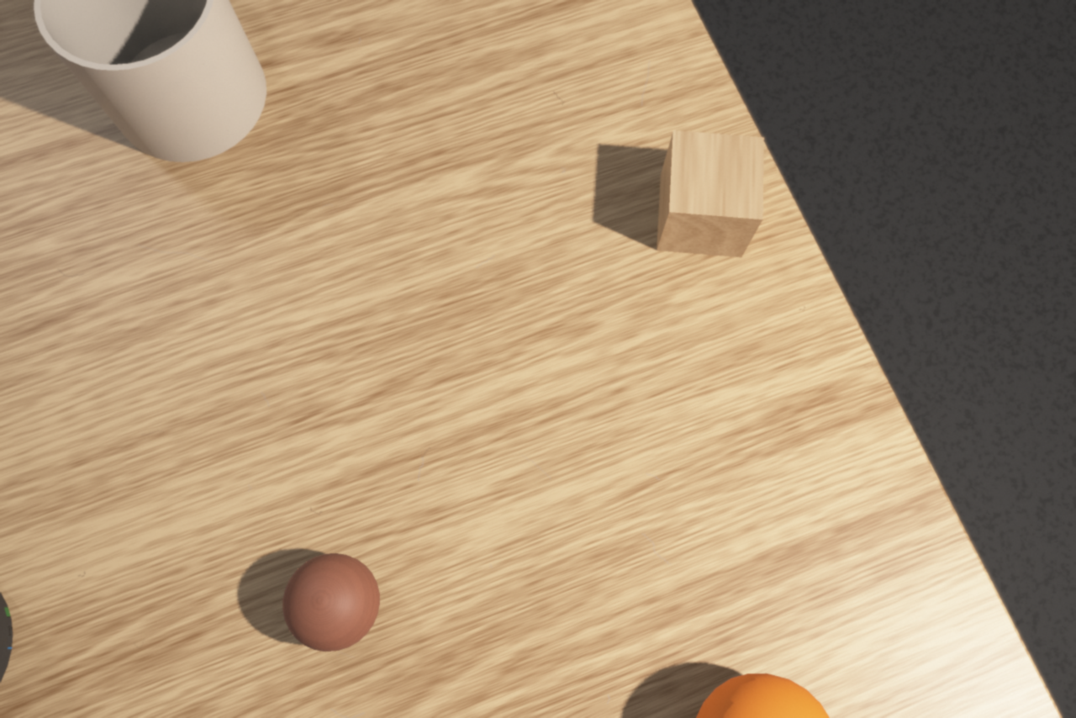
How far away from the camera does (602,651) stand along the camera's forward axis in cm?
40.2

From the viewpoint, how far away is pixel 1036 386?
3.970 ft

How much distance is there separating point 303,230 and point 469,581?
0.204 metres

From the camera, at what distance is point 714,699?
0.365 metres

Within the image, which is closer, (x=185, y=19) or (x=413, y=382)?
(x=413, y=382)

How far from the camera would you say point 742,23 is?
1385 millimetres

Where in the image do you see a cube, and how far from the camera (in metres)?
[710,193], 0.422 metres

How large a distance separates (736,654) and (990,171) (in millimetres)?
1161

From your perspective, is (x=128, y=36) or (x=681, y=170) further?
(x=128, y=36)

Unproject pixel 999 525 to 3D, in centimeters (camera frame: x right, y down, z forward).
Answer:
(61.2, 22.2, 115.3)

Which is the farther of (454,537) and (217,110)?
(217,110)

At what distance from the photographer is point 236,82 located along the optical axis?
450 mm

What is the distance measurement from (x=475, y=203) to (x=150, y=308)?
178 millimetres

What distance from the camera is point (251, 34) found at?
1.643 ft

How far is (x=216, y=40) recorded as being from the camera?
42.0 centimetres

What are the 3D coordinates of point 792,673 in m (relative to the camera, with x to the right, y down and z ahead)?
(0.117, 0.145, 0.400)

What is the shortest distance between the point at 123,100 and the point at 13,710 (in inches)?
11.36

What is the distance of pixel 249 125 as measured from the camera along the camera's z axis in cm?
47.9
